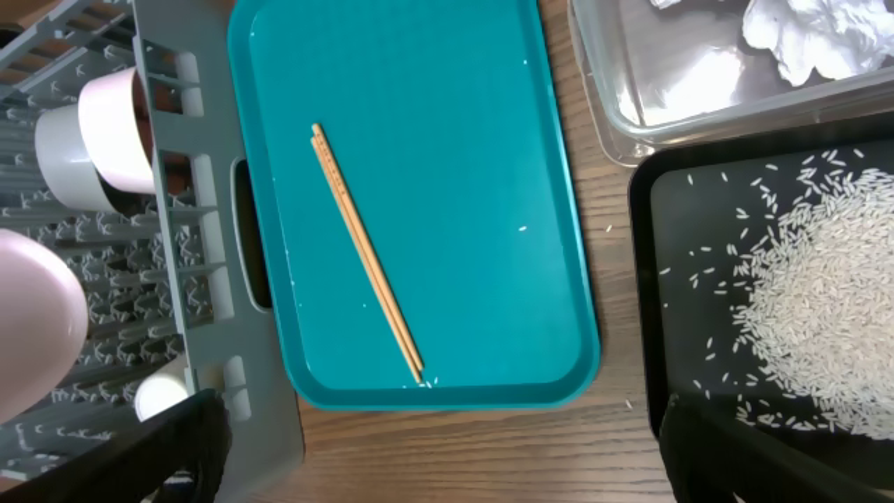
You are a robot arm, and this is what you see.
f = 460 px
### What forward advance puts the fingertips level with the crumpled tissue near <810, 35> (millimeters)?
200 millimeters

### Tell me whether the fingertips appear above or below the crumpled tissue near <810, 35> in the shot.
below

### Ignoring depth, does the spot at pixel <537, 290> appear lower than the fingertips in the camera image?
no

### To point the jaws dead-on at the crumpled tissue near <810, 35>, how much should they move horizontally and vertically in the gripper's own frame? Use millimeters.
right 198 millimeters, up 76 millimeters

